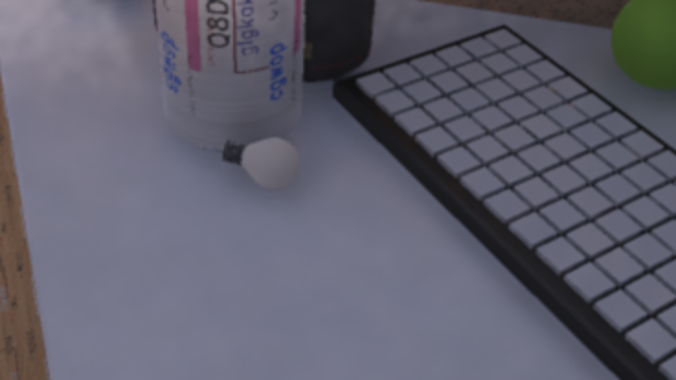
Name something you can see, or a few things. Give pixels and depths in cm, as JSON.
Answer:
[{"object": "bulb", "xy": [265, 160], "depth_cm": 46.7}, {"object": "jar", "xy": [230, 11], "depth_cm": 43.7}]

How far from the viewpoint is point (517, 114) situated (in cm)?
51.4

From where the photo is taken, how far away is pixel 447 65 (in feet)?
1.801

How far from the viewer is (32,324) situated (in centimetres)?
155.3

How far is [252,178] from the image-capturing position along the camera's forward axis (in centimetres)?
49.0

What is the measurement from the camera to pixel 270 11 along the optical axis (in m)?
0.445

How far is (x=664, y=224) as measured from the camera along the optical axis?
457 mm

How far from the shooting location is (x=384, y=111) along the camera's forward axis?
1.691ft
